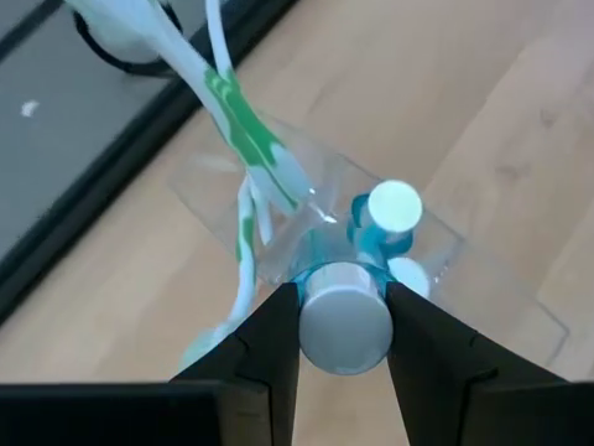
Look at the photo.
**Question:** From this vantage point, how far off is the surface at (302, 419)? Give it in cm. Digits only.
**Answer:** 22.8

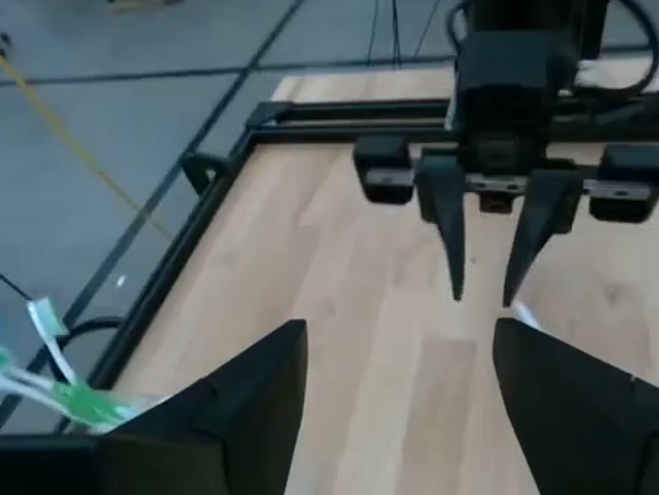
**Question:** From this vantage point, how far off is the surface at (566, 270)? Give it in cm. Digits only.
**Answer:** 43.3

